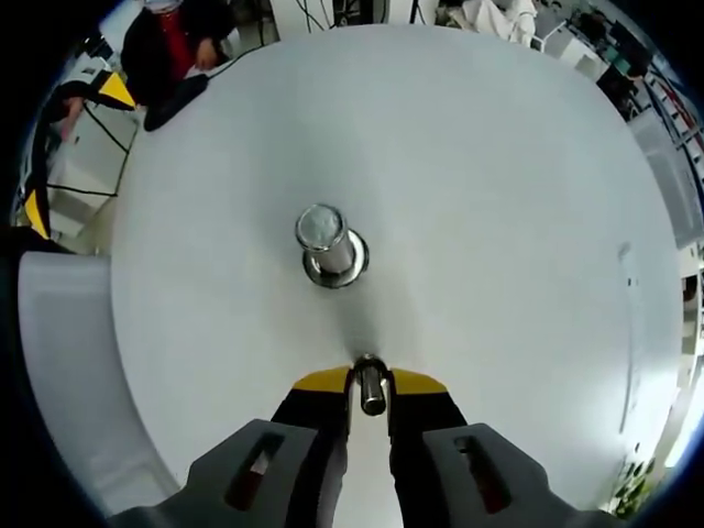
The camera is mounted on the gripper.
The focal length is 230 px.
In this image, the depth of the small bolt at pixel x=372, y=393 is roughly 88 millimetres.
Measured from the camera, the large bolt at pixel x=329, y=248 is 79 millimetres away.
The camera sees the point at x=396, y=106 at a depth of 168 millimetres.
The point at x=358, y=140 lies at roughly 161 millimetres from the camera.
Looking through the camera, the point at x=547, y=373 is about 128 millimetres away.
